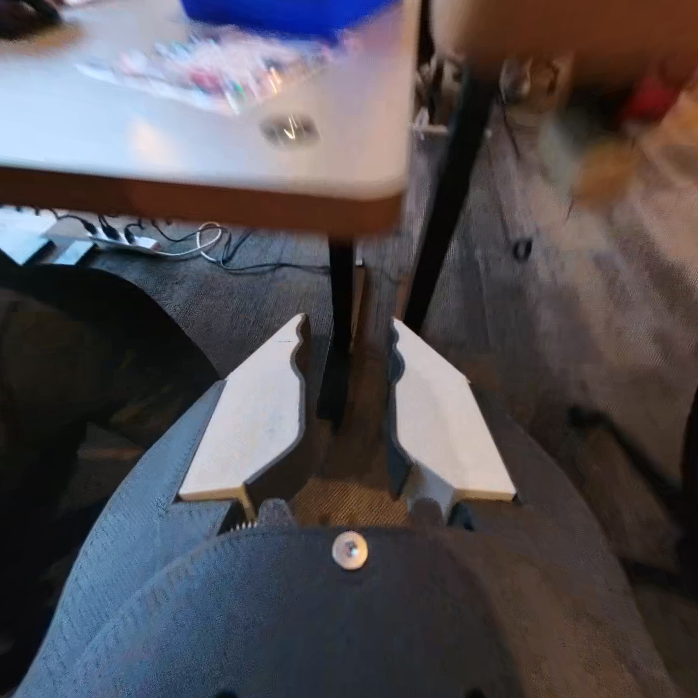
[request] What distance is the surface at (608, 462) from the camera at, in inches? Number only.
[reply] 27.4
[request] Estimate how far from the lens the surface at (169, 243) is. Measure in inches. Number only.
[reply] 45.5
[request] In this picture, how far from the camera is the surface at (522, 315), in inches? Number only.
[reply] 37.2
